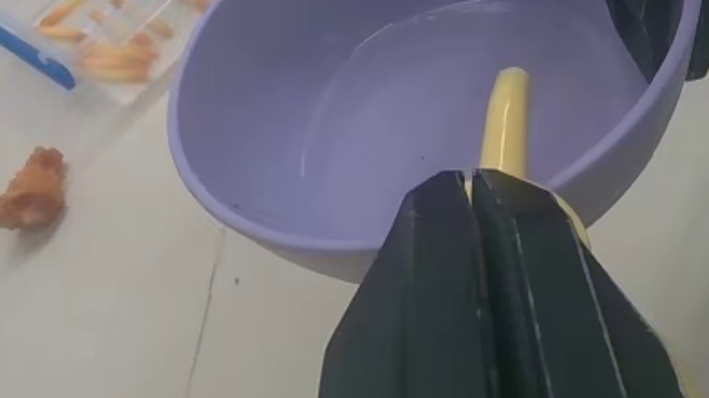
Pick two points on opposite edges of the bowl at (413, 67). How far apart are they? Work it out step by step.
True span ≈ 12.2 cm
Opposite edges: (169, 125), (699, 0)
Span in pixels = √((699 - 169)² + (125 - 0)²) = 545 px
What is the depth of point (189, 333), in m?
0.357
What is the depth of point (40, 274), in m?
0.414
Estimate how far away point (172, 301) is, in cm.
37.2
